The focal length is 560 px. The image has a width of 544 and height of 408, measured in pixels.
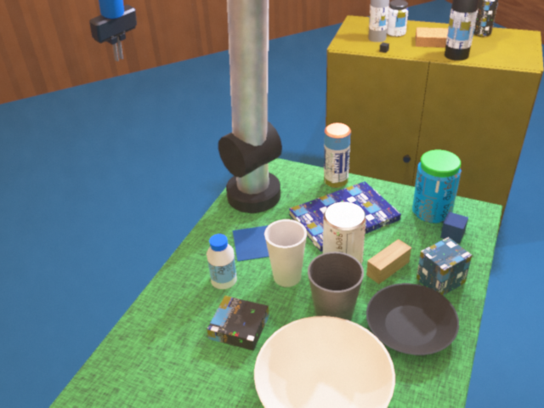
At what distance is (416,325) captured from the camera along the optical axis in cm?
92.0

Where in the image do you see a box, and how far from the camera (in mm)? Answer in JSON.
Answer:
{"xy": [238, 322], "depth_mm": 912}

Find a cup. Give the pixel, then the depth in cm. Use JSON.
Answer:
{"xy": [286, 256], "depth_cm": 94.4}

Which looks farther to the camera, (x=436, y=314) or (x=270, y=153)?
(x=270, y=153)

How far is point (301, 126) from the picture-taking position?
9.375 ft

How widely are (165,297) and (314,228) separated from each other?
1.020ft

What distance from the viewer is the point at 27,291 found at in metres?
2.056

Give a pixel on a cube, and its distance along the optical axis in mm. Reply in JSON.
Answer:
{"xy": [454, 227], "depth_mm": 1053}

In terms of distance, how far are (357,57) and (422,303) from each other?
42.75 inches

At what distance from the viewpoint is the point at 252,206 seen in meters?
1.149

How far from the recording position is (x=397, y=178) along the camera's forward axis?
6.760ft

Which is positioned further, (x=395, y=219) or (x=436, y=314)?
(x=395, y=219)

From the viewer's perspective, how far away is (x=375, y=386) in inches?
32.26

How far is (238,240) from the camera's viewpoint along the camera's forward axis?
43.33 inches

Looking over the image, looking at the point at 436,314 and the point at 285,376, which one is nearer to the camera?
the point at 285,376

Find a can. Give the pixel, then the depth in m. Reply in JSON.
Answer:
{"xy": [344, 229], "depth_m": 0.955}

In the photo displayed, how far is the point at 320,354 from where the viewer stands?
0.877 meters

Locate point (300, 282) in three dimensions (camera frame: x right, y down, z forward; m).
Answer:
(0.051, 0.141, 1.010)

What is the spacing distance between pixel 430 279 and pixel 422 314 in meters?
0.065

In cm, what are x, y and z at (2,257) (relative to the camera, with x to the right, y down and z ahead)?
(-103.8, 20.8, 219.8)

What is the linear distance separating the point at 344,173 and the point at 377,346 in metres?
0.456
